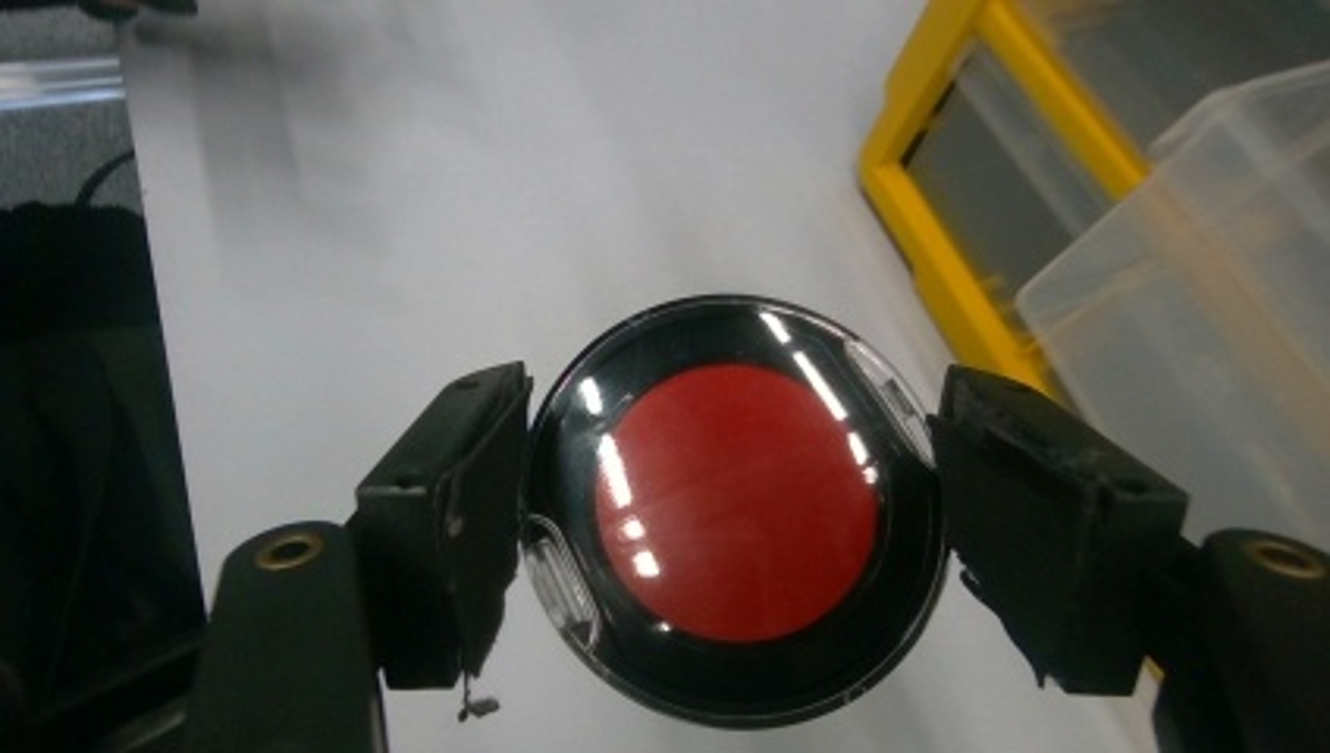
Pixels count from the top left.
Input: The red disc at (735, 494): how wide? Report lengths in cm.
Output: Looks like 3.4 cm.
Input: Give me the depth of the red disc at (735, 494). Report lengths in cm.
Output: Looks like 8.4 cm.
